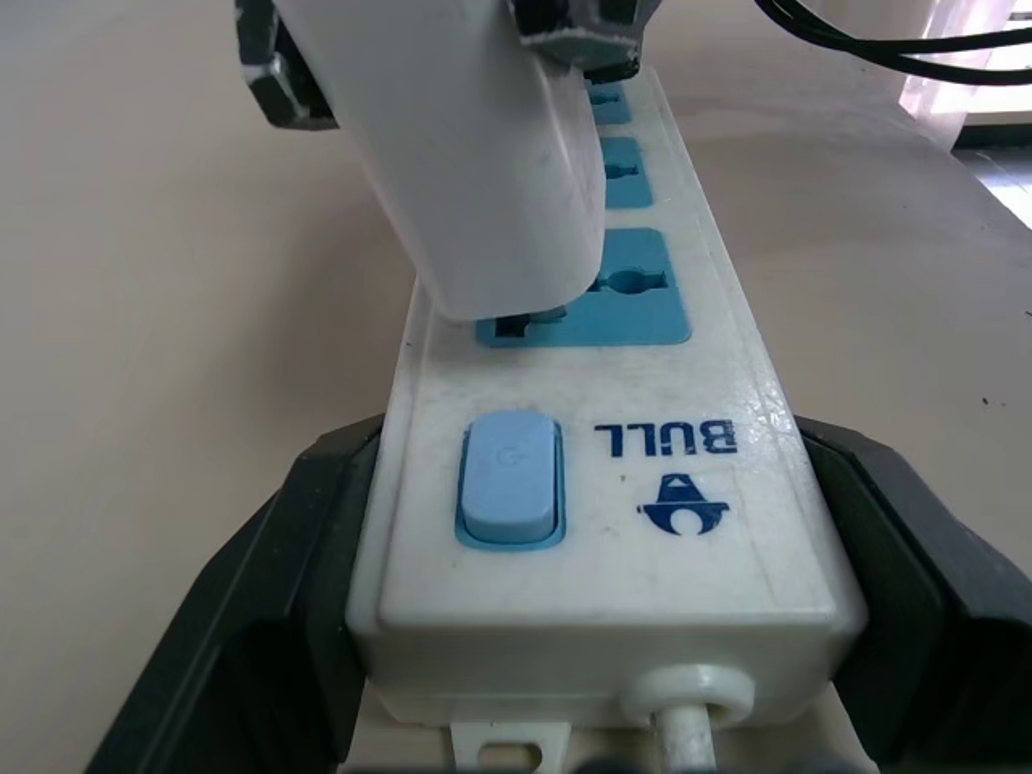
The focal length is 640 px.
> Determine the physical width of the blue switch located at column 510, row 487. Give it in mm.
11 mm
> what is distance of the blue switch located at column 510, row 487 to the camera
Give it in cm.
7.3 cm
